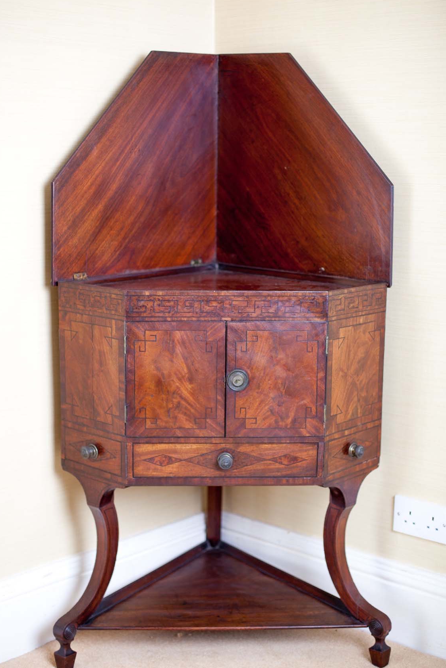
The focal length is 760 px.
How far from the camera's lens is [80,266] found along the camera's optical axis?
184 cm

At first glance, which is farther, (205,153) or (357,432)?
(205,153)

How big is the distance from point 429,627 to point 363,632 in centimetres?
18

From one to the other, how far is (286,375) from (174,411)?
0.26 meters

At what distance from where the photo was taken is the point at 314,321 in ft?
5.38

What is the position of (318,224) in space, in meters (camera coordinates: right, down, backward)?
(0.24, -0.28, -1.94)

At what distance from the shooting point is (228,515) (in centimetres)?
236

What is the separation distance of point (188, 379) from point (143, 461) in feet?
0.70

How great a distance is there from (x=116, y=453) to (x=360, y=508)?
729 mm

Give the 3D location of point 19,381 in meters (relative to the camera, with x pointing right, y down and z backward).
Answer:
(-0.49, 0.11, -1.82)

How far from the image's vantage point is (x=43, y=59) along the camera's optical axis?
5.79 feet

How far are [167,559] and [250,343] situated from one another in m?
0.91

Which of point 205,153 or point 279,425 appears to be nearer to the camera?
point 279,425

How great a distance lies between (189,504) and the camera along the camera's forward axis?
2.33 metres

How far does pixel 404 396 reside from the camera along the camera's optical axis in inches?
76.0

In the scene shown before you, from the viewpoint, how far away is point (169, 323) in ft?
5.38

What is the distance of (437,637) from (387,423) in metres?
0.55

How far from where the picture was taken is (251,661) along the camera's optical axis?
1.86 m

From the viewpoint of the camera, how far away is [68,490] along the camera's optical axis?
1973 millimetres

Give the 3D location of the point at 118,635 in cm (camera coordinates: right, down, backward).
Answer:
(-27, 79, -197)
